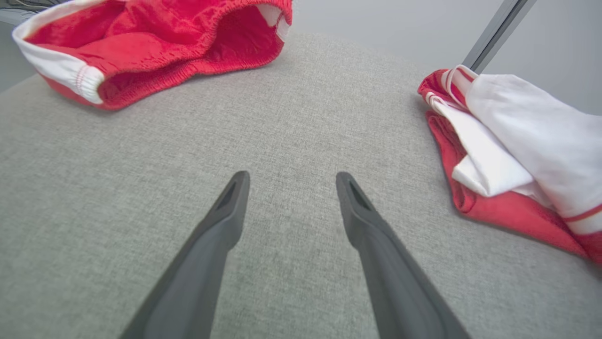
Measured from the camera, the point at column 221, row 56 sits behind the point at column 130, row 74 by 4 centimeters.
From the point at column 101, row 121 to the point at column 221, row 56 it is 12 centimeters.
In camera coordinates, the point at column 393, row 216 has a depth of 15 centimeters.
